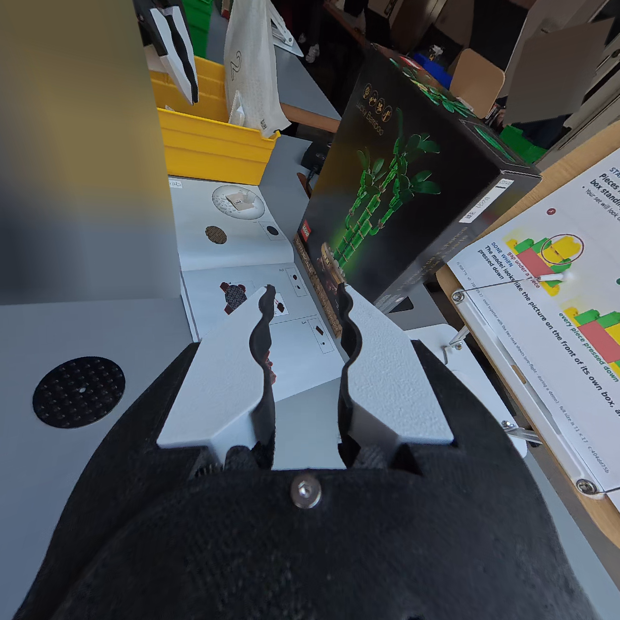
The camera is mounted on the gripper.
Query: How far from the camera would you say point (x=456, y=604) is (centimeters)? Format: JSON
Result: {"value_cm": 3.8}
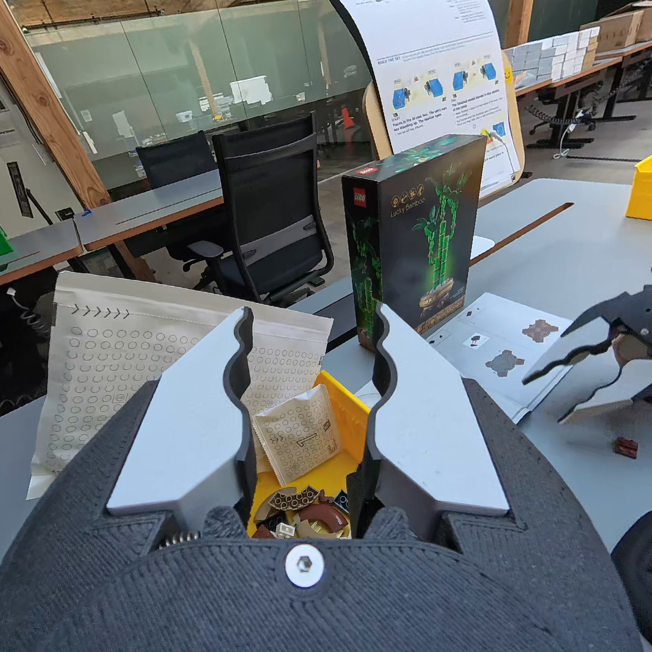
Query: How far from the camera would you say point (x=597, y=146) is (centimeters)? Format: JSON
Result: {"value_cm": 363.4}
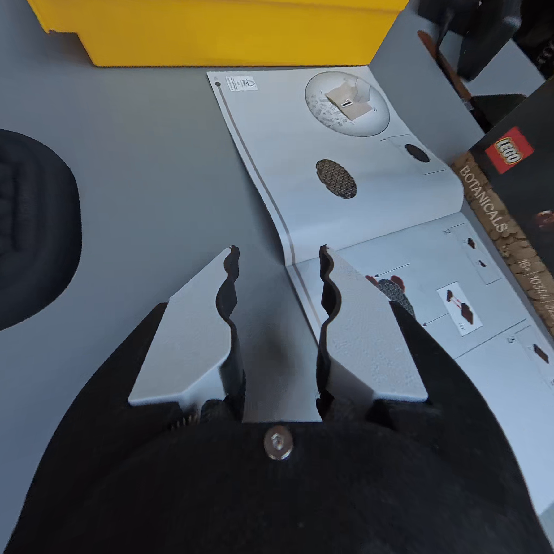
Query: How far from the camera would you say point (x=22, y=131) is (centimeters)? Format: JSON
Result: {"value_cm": 17.1}
